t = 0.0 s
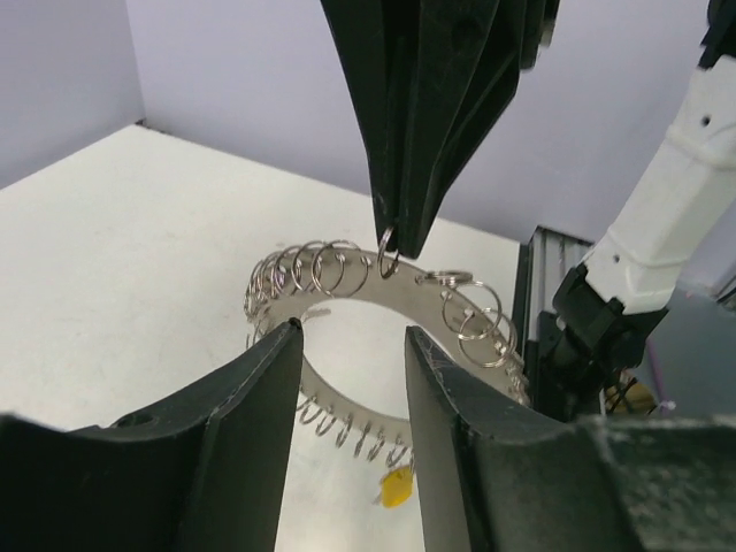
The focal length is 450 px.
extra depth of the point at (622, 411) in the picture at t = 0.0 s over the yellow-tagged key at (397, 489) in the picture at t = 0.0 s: 4.3in
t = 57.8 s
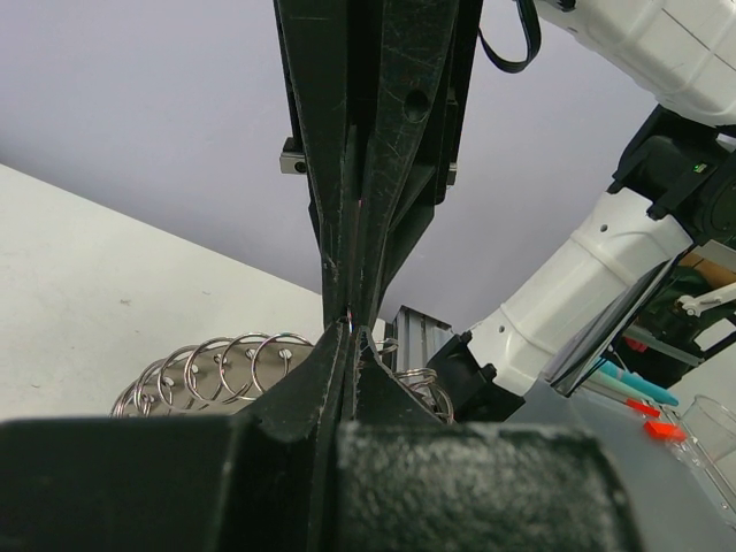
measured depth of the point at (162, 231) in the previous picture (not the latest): 23.5in
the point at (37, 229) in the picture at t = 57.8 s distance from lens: 22.1in
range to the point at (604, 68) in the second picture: 22.3in
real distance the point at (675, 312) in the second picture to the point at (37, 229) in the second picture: 57.5in
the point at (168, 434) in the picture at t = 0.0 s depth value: 2.4in
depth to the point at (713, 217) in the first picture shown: 13.3in
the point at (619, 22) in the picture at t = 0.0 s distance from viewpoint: 21.1in
